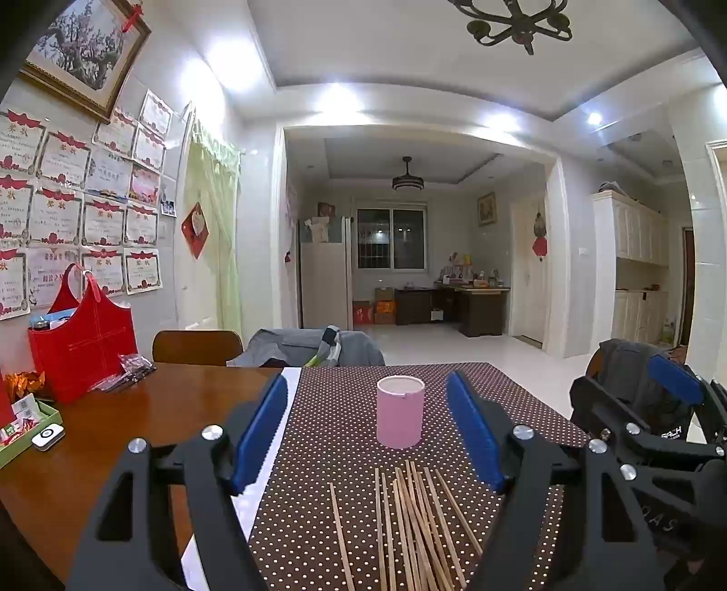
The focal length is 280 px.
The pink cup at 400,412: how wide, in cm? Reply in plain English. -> The pink cup at 400,412 is approximately 7.6 centimetres in width.
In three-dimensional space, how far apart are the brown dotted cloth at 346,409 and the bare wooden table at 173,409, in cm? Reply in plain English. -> The real-world distance between the brown dotted cloth at 346,409 and the bare wooden table at 173,409 is approximately 39.9 centimetres.
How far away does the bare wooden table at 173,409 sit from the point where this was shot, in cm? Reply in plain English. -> In this image, the depth of the bare wooden table at 173,409 is roughly 48.7 centimetres.
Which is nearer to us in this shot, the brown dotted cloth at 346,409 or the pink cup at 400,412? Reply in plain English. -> Comparing the brown dotted cloth at 346,409 with the pink cup at 400,412, the nearer to the camera is the pink cup.
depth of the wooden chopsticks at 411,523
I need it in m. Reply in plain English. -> The range from the camera to the wooden chopsticks at 411,523 is 0.255 metres.
